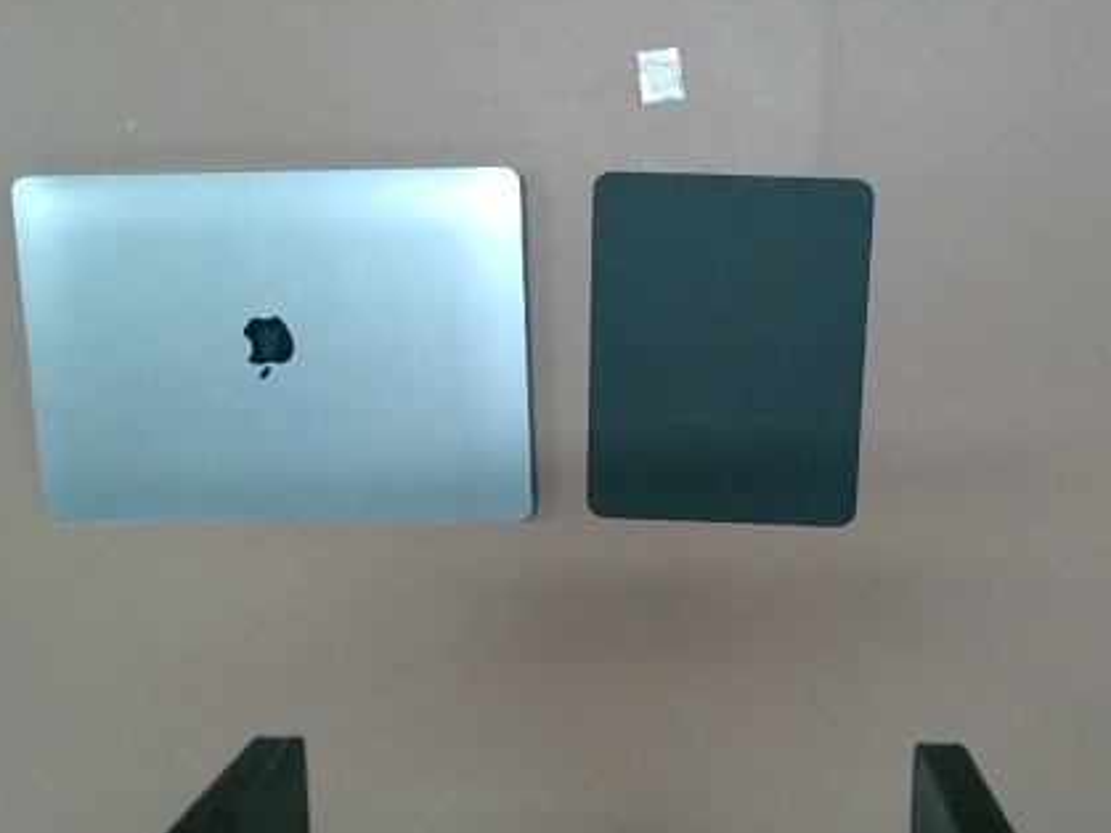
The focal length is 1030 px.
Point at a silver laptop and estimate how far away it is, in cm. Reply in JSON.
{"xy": [263, 346], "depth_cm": 61.1}
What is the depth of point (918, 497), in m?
0.624
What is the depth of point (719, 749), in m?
0.654
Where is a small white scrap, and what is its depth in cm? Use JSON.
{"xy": [658, 62], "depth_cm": 58.9}
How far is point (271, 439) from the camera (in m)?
0.620
